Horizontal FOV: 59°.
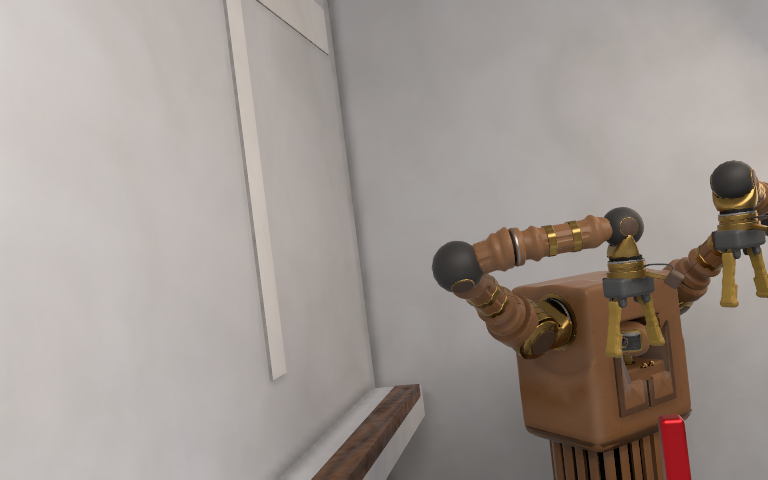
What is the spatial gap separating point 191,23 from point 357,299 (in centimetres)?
113.1

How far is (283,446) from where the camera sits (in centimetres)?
151.9

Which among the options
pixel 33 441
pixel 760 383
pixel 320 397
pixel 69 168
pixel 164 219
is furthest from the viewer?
pixel 760 383

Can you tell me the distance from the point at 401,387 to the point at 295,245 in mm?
692

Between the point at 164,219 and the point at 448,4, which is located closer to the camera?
the point at 164,219

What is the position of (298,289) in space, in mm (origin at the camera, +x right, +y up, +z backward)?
(-216, -125, -1726)

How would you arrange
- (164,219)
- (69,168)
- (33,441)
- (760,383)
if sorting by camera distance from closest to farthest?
(33,441), (69,168), (164,219), (760,383)

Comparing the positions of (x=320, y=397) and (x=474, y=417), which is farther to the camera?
(x=474, y=417)

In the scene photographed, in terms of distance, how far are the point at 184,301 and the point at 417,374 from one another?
1.239 m

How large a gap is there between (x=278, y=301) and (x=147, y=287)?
0.530 meters

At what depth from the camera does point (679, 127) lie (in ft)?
6.814

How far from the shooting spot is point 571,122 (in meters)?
2.148

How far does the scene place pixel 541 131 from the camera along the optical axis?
217.0cm

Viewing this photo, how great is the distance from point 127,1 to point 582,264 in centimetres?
154.3

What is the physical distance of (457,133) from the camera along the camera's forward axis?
7.319 feet

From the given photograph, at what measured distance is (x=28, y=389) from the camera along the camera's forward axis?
2.677ft

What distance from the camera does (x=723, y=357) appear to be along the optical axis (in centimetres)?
206.7

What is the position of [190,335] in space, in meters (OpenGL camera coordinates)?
(-0.338, -0.167, -1.191)

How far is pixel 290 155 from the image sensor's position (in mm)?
1787

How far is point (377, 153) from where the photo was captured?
2.294 meters

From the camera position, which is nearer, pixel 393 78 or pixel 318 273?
pixel 318 273

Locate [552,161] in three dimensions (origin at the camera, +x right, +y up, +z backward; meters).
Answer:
(0.535, 0.249, -2.165)

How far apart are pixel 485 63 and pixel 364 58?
0.406m
